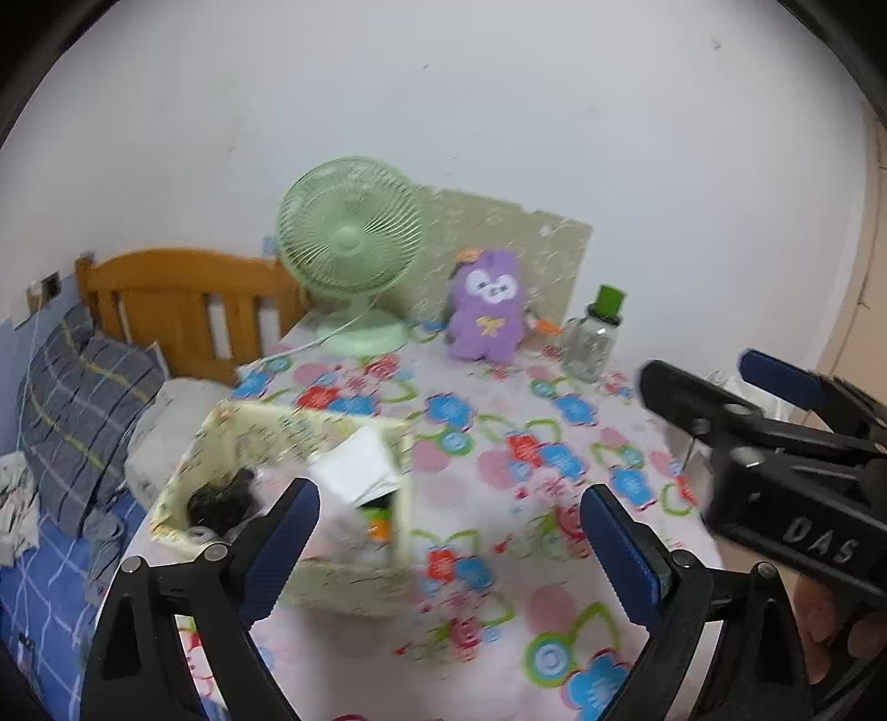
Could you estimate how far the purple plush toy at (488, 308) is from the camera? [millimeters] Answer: 602 mm
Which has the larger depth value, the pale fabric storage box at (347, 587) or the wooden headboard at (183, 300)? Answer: The wooden headboard
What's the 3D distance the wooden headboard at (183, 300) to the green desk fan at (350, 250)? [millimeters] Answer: 610 mm
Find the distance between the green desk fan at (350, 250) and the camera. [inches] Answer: 17.1 in
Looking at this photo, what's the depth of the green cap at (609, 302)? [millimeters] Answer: 567 mm
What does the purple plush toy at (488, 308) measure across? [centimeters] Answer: 14.5 cm
